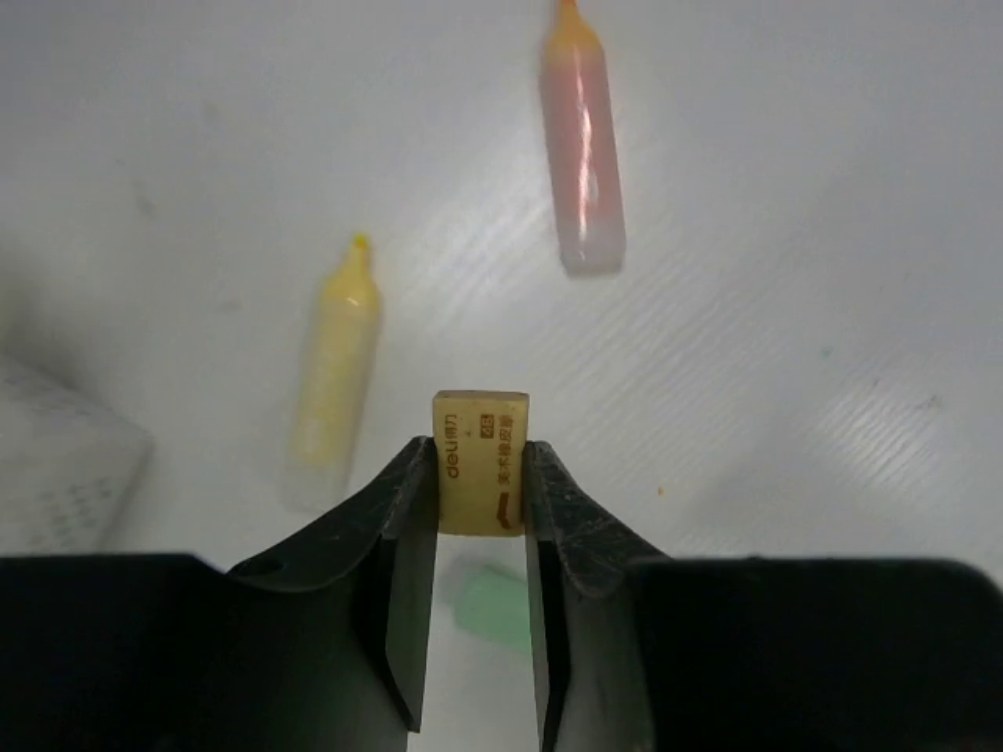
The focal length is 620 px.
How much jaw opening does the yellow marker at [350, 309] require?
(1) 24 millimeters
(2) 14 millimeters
(1) 24 millimeters

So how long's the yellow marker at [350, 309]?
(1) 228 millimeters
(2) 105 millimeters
(2) 105 millimeters

